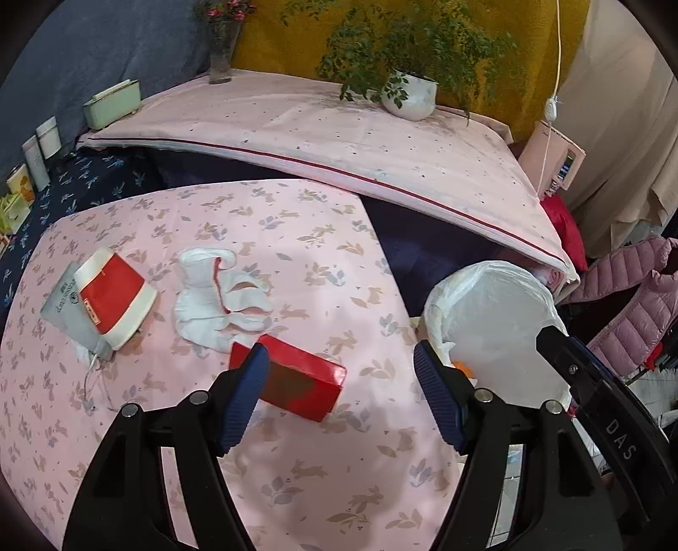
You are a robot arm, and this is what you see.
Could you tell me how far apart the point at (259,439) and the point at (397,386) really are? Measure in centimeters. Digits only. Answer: 13.6
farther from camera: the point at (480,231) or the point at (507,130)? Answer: point at (507,130)
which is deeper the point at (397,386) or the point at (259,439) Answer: point at (397,386)
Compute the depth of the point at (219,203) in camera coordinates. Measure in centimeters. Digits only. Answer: 34.8
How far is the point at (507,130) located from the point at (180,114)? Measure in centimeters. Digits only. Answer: 106.1
